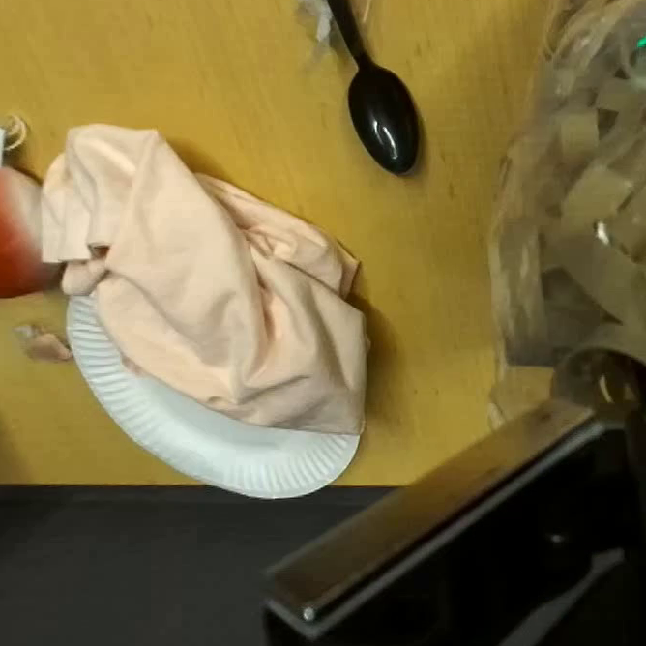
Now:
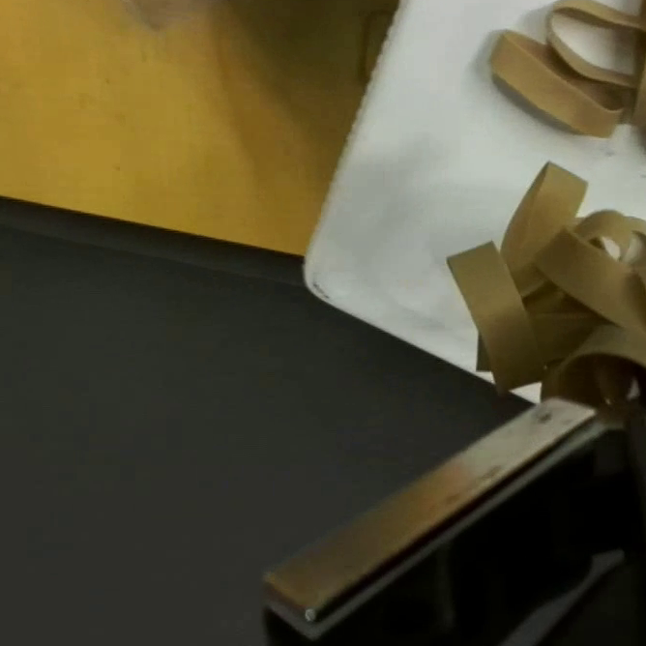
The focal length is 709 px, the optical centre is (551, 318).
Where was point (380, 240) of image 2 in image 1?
out of view
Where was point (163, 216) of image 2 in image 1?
hidden
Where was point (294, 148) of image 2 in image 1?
out of view
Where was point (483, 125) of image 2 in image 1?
out of view
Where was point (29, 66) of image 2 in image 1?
[446, 384]
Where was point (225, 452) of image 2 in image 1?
out of view
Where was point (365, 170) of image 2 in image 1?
out of view
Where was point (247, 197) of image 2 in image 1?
out of view
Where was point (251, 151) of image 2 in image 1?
out of view
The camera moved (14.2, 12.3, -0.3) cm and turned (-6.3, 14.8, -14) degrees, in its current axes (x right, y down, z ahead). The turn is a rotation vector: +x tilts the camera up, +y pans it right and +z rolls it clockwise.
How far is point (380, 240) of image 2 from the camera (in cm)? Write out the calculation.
In image 1: out of view, so can't triangulate
Depth ≈ 32.1 cm
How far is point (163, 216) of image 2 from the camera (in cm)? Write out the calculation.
In image 1: hidden, so can't triangulate
Depth ≈ 52.0 cm
